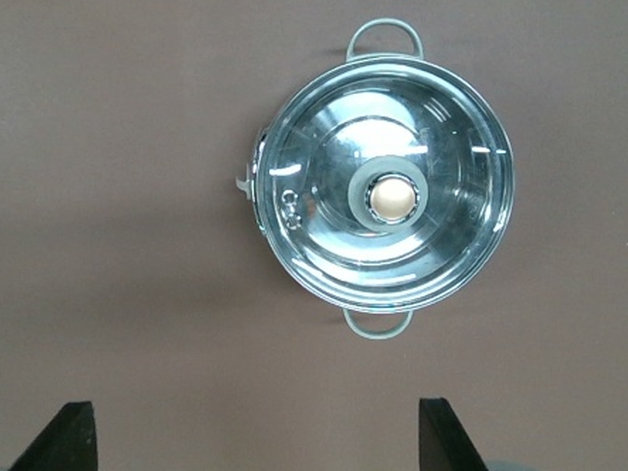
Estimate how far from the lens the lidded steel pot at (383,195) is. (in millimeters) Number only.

462

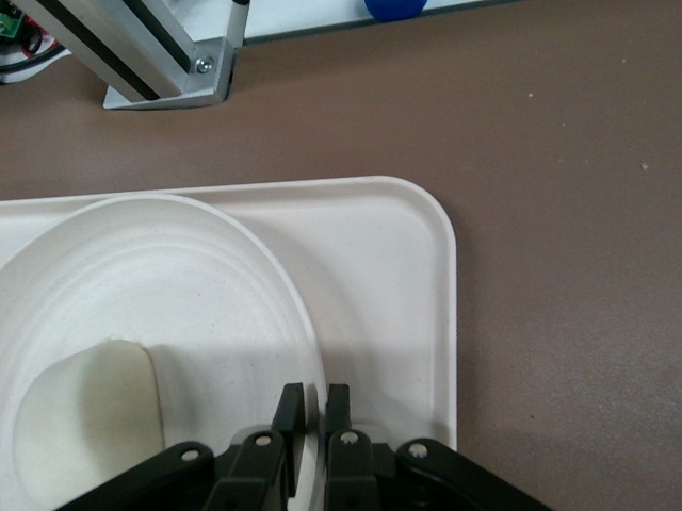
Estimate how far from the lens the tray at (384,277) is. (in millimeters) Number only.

178

